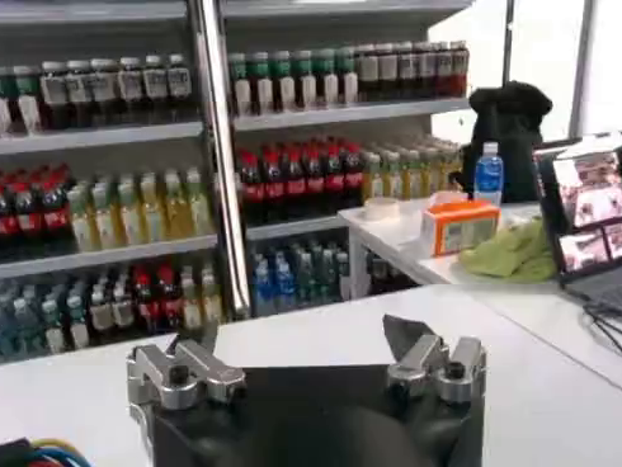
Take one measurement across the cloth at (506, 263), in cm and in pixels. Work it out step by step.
Real size ≈ 9.6 cm
Endpoints: (498, 232), (512, 281)
Size in pixels = sqrt((512 - 498)^2 + (281 - 232)^2) = 51 px
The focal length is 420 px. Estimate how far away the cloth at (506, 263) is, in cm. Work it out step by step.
Depth = focal length * real size / size in pixels = 420 * 9.6 / 51 = 79.1 cm
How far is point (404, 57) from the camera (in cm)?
142.3
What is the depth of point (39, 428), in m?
0.460
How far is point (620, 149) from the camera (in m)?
0.758
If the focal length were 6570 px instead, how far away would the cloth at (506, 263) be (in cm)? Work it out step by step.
Depth = focal length * real size / size in pixels = 6570 * 9.6 / 51 = 1236.7 cm
